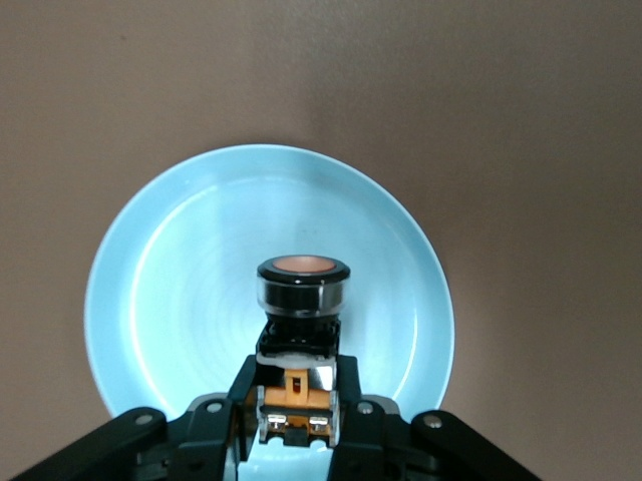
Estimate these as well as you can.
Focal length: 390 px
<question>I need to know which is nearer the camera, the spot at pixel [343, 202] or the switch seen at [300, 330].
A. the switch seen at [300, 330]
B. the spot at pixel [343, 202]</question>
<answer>A.</answer>
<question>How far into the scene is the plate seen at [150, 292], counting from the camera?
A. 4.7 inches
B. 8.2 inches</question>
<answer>B.</answer>
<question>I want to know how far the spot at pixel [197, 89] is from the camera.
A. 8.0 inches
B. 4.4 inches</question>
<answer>A.</answer>
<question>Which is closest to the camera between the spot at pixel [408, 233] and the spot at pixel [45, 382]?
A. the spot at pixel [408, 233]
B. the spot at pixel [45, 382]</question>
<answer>A.</answer>
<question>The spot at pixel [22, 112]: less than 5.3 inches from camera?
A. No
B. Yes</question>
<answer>A.</answer>
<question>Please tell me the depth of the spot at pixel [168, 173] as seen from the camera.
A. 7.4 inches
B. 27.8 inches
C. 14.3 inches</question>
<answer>A.</answer>
